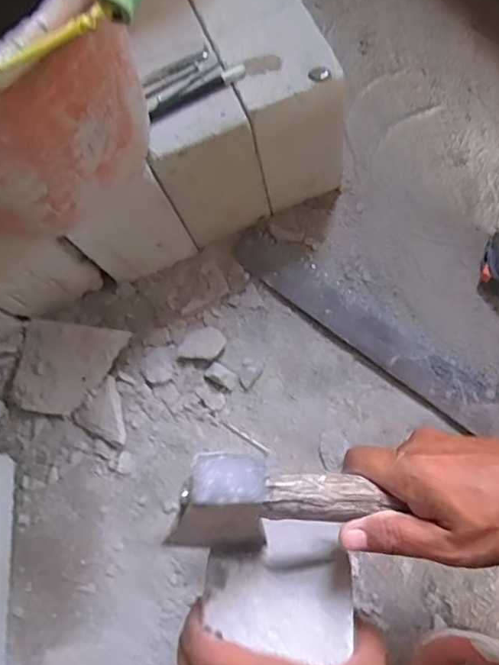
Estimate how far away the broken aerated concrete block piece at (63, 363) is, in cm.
58.1
